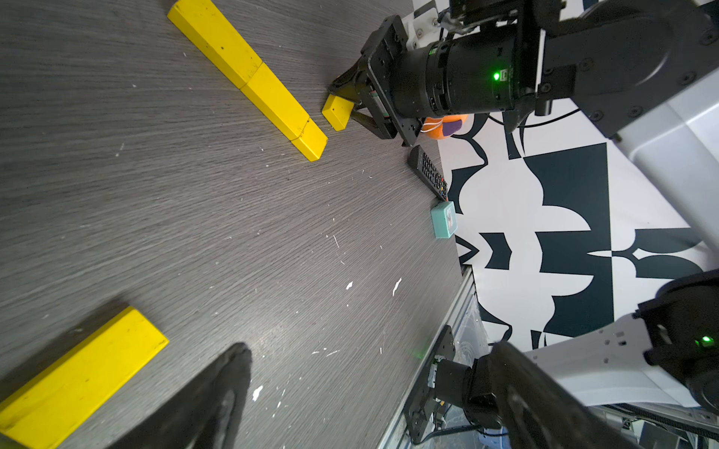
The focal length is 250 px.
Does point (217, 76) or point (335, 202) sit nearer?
point (217, 76)

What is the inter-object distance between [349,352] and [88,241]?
0.259 meters

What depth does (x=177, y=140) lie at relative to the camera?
184 millimetres

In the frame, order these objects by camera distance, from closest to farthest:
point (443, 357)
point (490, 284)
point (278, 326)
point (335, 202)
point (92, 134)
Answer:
point (92, 134) → point (278, 326) → point (335, 202) → point (443, 357) → point (490, 284)

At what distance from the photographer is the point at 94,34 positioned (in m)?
0.154

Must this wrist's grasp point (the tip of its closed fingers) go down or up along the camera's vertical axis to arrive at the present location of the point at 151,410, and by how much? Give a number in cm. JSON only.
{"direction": "down", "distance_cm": 6.8}

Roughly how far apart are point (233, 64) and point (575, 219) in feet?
2.128

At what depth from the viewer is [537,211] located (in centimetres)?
56.3

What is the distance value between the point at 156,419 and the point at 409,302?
401 millimetres

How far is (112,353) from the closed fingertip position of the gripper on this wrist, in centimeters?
15.1

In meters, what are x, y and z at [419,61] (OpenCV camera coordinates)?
(0.044, -0.117, 0.203)

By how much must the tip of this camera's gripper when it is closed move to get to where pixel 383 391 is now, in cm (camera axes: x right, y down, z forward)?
(2.5, 18.4, 26.4)

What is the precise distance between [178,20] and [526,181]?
621 millimetres

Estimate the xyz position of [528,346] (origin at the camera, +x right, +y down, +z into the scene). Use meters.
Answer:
(0.438, 0.329, 0.677)

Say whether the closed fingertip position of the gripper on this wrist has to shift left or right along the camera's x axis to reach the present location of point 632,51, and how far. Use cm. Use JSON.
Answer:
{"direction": "right", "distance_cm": 13.7}

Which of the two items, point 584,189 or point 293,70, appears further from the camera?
point 584,189

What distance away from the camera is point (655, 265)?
47.8cm

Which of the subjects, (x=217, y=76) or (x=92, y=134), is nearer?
(x=92, y=134)

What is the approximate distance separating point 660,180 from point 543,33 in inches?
4.81

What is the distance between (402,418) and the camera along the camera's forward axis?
0.389 m

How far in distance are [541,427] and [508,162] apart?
0.586 meters

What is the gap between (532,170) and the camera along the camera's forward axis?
54.4 cm

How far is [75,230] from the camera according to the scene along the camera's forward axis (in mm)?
143

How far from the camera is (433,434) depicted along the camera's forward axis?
429 mm

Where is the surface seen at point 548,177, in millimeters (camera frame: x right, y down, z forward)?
(386, -76, 532)

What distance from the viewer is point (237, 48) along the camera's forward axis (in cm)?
20.8

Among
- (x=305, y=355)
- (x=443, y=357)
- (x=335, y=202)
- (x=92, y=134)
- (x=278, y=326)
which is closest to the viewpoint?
(x=92, y=134)
